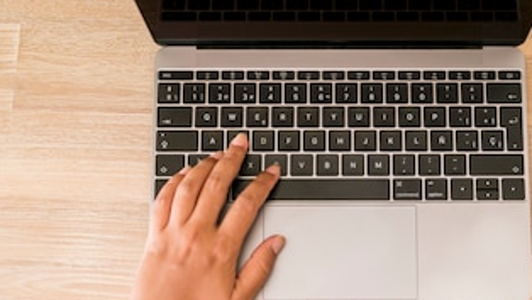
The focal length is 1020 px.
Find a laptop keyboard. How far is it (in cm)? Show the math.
Location: (351, 131)
Endpoints: (158, 117), (524, 141)
Apparent size = sqrt((524 - 158)^2 + (141 - 117)^2) = 367 px
True size: about 27.9 cm
Depth = focal length * true size / apparent size = 1020 * 27.9 / 367 = 77.5 cm
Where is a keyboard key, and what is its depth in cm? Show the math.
Location: (324, 188)
Endpoints: (232, 188), (388, 188)
Apparent size = 388 - 232 = 156 px
True size: about 11.8 cm
Depth = focal length * true size / apparent size = 1020 * 11.8 / 156 = 77.2 cm
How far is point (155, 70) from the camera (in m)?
0.790
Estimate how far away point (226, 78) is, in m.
0.777
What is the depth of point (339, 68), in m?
0.778
